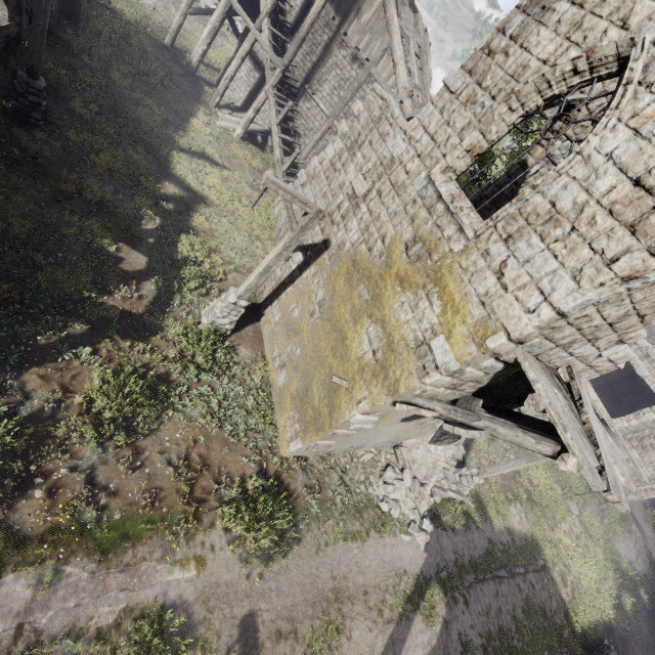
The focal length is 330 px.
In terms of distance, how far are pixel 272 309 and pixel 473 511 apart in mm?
10600

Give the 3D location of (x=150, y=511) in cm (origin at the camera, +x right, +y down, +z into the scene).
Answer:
(-353, 367, 655)

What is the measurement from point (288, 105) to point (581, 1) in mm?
14002

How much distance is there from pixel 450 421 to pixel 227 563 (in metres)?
5.40

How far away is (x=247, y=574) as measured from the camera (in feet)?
22.4

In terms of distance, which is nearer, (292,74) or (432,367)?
(432,367)

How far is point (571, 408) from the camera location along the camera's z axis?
6223mm

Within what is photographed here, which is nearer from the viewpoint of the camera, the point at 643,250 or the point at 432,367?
the point at 643,250

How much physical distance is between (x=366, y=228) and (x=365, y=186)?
126cm

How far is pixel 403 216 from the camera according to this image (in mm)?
7523

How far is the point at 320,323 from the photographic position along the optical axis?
888 cm

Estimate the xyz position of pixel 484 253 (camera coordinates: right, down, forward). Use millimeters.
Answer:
(2820, -1332, 5879)

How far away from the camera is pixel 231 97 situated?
20.4 m

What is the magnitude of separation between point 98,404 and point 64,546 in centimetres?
266

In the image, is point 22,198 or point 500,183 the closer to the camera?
point 22,198

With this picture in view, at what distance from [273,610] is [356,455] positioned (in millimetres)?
4635

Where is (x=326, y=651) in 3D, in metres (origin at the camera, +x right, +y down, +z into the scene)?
(-0.01, 6.87, 6.95)

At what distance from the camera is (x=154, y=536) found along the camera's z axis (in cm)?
630

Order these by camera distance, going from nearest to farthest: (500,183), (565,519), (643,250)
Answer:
(643,250), (500,183), (565,519)

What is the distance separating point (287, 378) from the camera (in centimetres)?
946

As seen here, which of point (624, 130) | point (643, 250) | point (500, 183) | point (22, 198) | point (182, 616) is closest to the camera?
point (643, 250)

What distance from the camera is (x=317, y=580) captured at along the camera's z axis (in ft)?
25.1

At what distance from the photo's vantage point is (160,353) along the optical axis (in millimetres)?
8805
